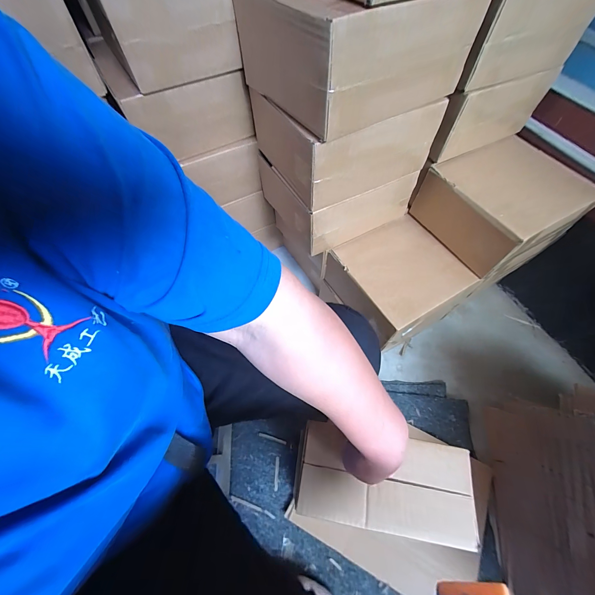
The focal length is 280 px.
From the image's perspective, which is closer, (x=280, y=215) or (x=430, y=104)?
(x=430, y=104)

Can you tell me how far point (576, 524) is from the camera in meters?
0.469

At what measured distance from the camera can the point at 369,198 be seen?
537 mm

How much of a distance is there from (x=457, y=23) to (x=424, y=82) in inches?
2.49

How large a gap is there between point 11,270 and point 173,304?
8.0 centimetres

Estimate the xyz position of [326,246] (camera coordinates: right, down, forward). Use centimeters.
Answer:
(6.3, -11.1, 60.3)

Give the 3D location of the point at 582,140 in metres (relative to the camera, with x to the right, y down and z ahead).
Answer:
(0.581, -0.320, 0.563)

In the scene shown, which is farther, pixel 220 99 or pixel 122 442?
pixel 220 99

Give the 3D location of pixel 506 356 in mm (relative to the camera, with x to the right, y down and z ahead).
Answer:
(591, 166, 780)

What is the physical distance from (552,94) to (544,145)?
0.093 metres

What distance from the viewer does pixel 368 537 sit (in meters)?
0.571

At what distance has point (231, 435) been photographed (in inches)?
25.74

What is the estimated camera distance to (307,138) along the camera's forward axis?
402 millimetres

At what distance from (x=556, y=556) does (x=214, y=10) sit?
1.118 m

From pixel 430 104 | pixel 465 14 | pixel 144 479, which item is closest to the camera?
pixel 144 479

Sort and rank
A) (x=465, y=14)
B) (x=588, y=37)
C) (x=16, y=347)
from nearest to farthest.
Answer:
(x=16, y=347)
(x=465, y=14)
(x=588, y=37)

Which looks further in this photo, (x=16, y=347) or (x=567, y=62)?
(x=567, y=62)

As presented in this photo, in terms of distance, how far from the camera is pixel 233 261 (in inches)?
7.64

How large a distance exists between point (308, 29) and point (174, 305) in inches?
13.20

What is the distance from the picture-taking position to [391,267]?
1.953 ft

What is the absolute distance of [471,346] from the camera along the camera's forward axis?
0.795 meters

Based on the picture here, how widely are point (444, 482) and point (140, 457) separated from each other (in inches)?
16.76

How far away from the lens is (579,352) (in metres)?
0.765
